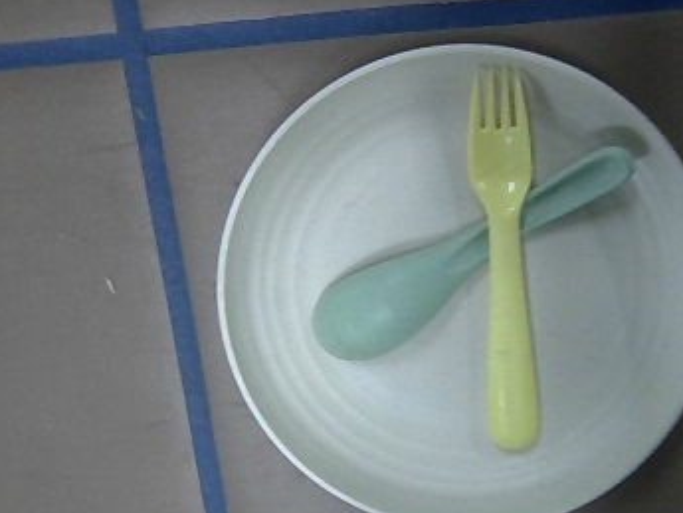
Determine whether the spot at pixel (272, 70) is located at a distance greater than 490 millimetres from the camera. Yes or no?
No
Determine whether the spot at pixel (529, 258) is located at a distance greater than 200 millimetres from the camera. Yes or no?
Yes
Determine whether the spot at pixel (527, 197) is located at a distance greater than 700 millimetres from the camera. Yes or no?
No
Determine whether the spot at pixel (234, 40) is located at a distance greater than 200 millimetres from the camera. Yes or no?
Yes
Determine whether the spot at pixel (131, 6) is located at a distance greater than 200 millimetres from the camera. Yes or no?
Yes
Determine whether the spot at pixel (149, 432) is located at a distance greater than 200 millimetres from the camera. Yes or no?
Yes
